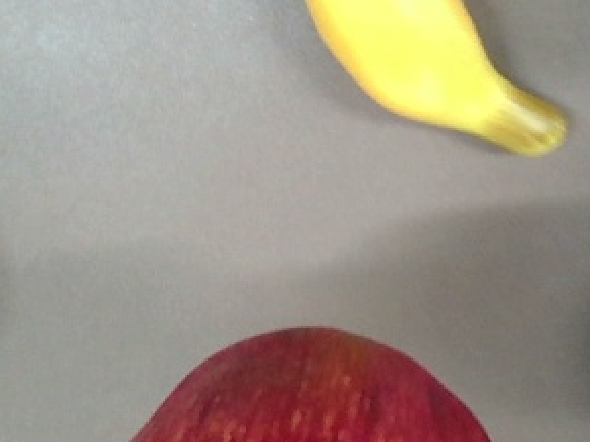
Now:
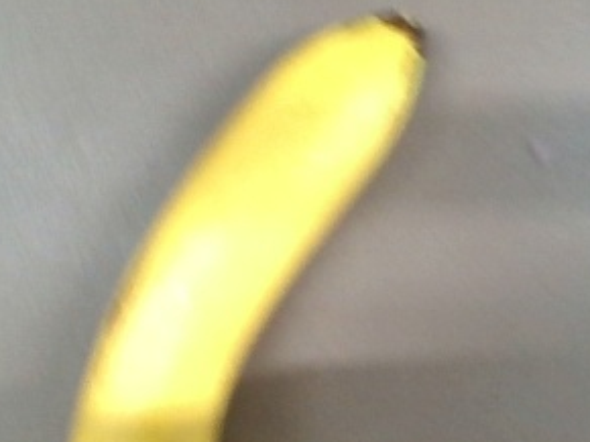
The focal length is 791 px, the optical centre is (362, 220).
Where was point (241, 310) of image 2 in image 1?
out of view
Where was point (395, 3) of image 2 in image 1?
out of view
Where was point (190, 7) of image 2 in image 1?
out of view
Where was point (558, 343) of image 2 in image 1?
out of view
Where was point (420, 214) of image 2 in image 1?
out of view
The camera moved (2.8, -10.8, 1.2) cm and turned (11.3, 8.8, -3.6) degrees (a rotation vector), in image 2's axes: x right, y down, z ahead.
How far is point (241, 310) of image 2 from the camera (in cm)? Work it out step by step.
Same point in image 1: out of view, so can't triangulate
Estimated depth ≈ 19.8 cm
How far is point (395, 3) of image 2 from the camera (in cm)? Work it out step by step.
Same point in image 1: out of view, so can't triangulate
Estimated depth ≈ 22.7 cm
